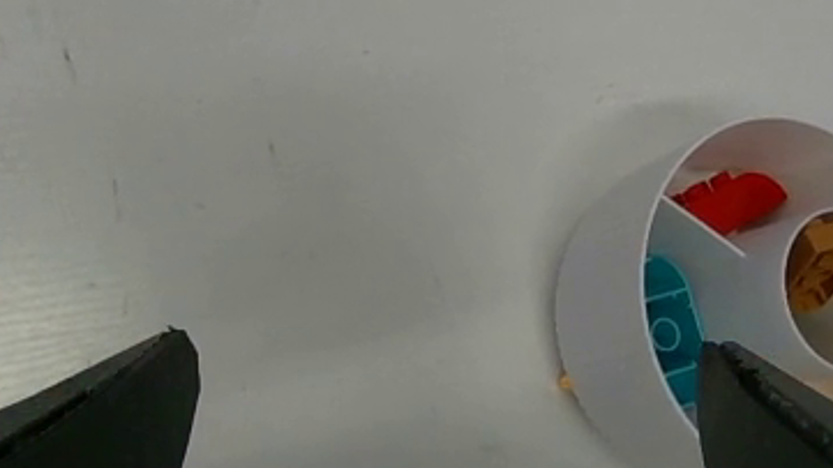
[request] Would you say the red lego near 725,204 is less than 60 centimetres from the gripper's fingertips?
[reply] Yes.
